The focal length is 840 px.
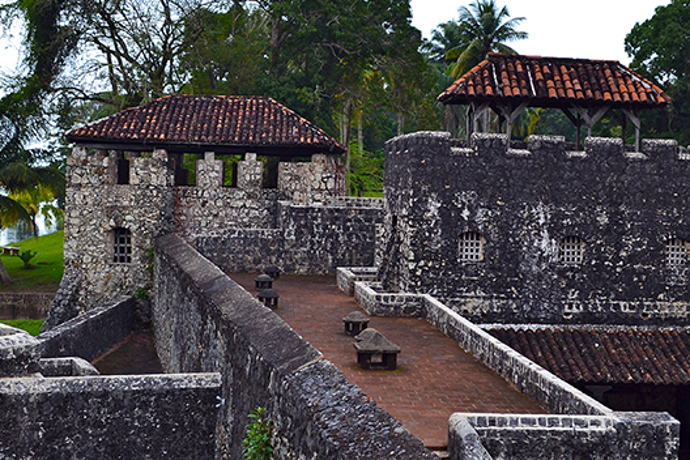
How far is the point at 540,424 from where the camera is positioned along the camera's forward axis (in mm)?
9467

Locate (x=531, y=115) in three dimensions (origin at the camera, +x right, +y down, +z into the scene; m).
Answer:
(10.41, -6.39, 46.68)

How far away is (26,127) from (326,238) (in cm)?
1821

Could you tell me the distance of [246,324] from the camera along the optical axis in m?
11.3

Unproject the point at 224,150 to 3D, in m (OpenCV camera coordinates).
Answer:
(-3.67, -2.42, 25.79)

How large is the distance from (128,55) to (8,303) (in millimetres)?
12164

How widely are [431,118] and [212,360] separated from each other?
27749mm

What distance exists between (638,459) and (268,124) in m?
18.3

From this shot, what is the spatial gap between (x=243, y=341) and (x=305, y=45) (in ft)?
88.7

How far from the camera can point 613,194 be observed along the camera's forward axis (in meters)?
18.6

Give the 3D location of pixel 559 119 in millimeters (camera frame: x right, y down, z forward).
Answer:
(16062, -8256, 62361)

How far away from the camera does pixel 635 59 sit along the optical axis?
40271 millimetres

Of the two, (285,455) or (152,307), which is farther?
(152,307)

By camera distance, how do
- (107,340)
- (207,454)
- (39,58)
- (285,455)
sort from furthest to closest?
(39,58), (107,340), (207,454), (285,455)

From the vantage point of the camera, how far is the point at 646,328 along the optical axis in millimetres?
18146

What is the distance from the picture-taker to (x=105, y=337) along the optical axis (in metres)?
22.2

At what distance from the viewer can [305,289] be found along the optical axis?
2101 centimetres

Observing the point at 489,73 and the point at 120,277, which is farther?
the point at 120,277

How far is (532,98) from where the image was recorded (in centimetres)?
1860

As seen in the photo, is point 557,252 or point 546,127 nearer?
point 557,252

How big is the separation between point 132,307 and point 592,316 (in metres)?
13.4

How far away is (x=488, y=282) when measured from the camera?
1862 cm

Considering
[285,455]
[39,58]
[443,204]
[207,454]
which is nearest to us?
[285,455]
